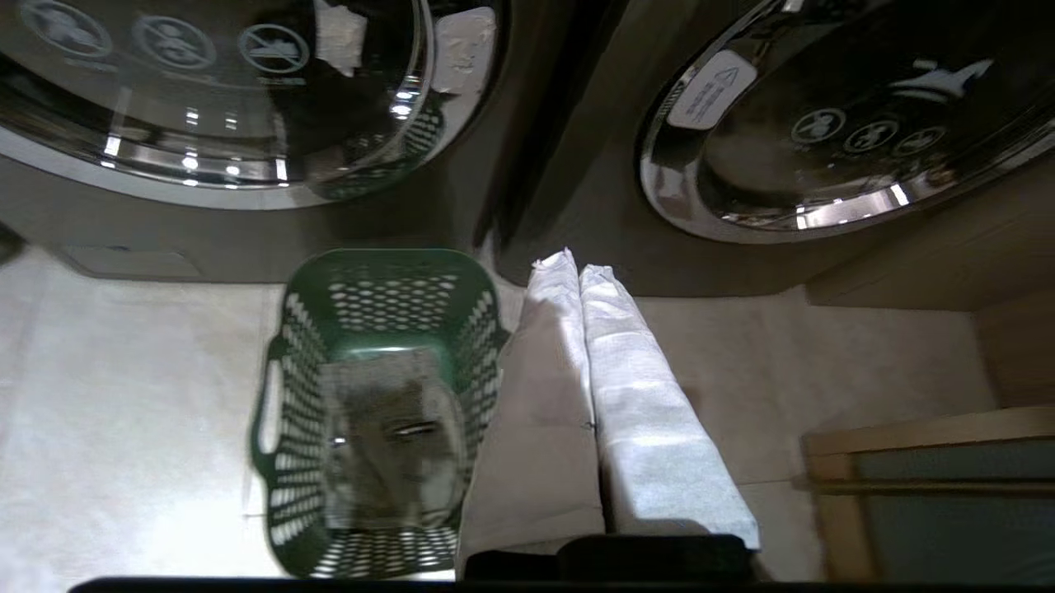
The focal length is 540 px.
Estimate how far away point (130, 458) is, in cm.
80.8
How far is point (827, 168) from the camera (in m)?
0.677
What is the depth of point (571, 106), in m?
0.592
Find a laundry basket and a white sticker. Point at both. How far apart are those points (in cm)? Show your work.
Laundry basket: pixel (375, 299), depth ≈ 81.4 cm
White sticker: pixel (723, 79), depth ≈ 50.1 cm
Difference in the image plane ≈ 46.1 cm
Depth difference = 81.4 − 50.1 = 31.3 cm
Total distance = √(difference in the image plane² + depth difference²) = √(46.1² + 31.3²) = 55.7 cm
